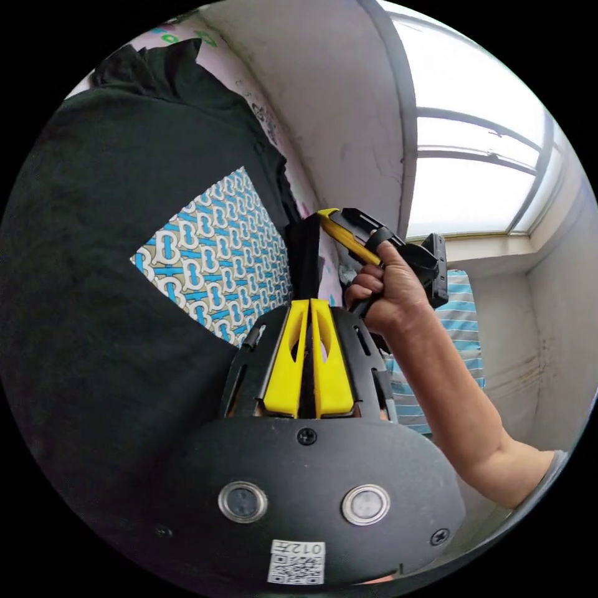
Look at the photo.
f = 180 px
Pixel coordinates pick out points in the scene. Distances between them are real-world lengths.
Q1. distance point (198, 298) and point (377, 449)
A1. About 138 millimeters.

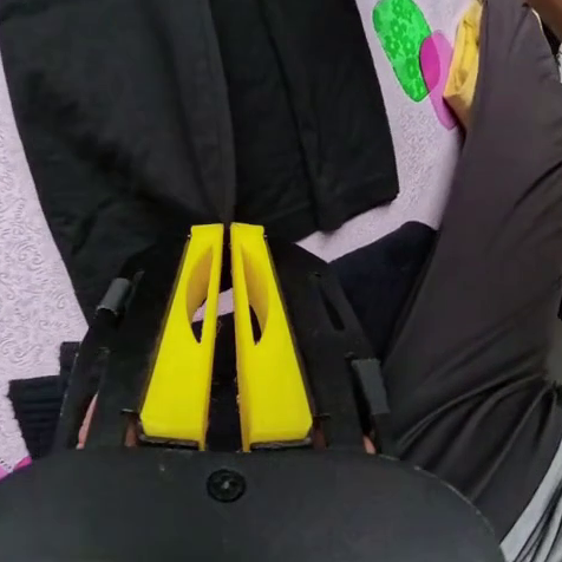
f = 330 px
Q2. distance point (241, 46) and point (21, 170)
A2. About 187 millimeters.

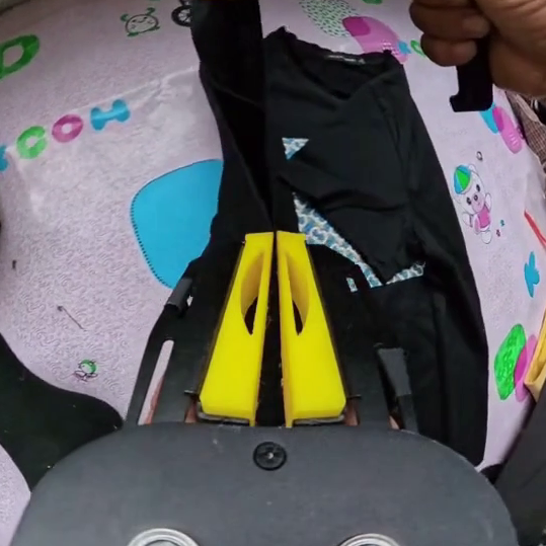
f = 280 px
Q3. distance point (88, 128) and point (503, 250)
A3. About 722 millimeters.

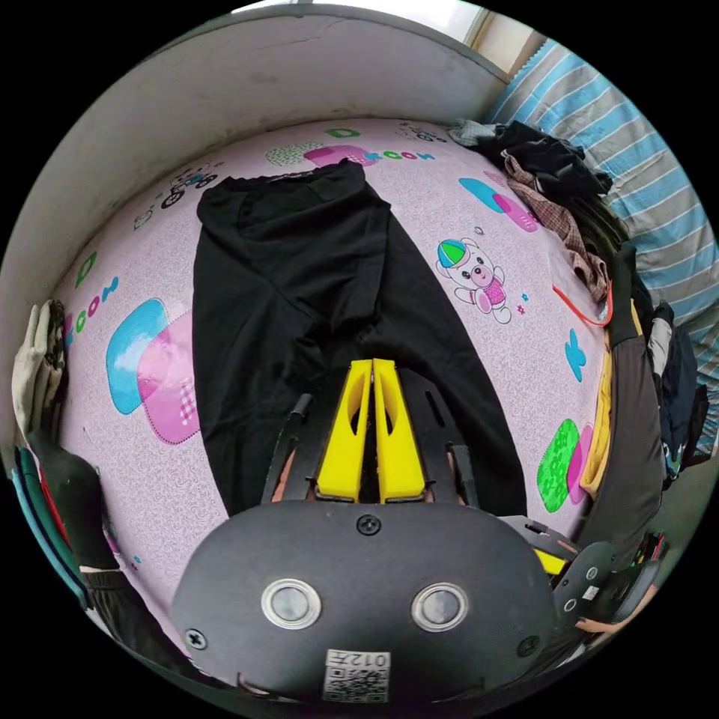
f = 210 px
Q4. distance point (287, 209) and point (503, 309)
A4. About 338 millimeters.

